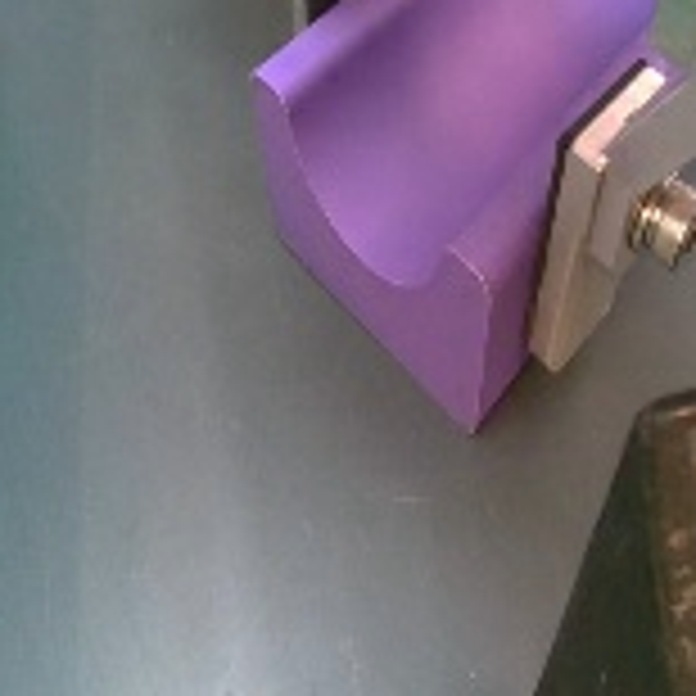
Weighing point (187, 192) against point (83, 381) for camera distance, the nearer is point (83, 381).
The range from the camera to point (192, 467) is 5.4 inches.
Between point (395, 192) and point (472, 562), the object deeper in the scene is point (395, 192).
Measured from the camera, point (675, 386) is 5.4 inches away.
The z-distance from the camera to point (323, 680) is 4.6 inches.
